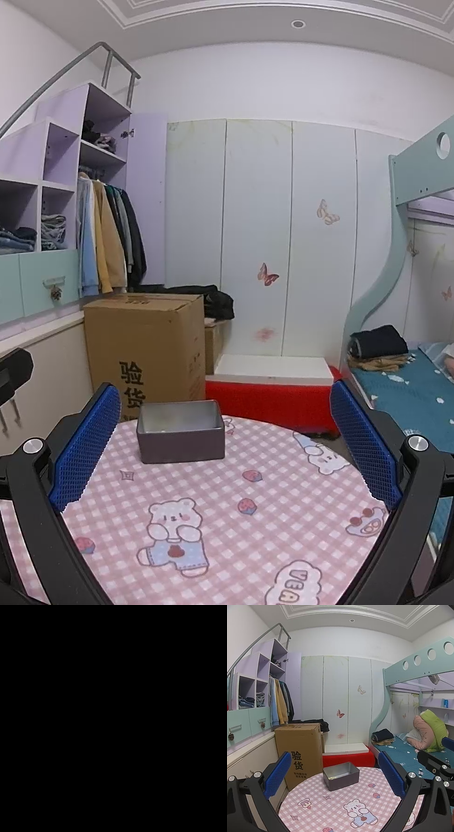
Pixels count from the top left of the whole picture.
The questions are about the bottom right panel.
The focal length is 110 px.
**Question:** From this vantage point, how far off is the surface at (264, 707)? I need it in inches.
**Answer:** 35.7 inches

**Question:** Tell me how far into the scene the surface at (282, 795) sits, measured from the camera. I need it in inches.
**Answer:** 35.0 inches

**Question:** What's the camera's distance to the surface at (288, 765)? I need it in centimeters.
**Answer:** 9.8 centimeters

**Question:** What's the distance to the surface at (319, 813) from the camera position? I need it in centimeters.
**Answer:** 25.4 centimeters

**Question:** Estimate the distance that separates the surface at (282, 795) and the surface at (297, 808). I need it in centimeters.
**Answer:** 100.1 centimeters

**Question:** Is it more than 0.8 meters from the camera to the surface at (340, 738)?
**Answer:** yes

